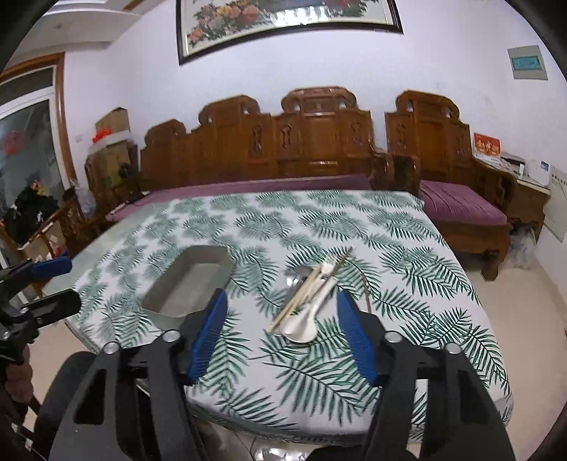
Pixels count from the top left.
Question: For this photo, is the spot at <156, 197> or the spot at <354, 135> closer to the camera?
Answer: spot at <354, 135>

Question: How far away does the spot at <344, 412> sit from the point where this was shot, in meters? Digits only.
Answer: 0.20

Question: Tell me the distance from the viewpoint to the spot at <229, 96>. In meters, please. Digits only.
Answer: 1.42

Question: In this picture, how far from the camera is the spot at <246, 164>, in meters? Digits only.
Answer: 1.55

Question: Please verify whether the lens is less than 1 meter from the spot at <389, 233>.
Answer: Yes.

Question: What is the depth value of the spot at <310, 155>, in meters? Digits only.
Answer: 1.43

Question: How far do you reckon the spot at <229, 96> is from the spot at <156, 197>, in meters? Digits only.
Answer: 1.03

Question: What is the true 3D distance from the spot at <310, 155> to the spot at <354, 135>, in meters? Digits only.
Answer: 0.34

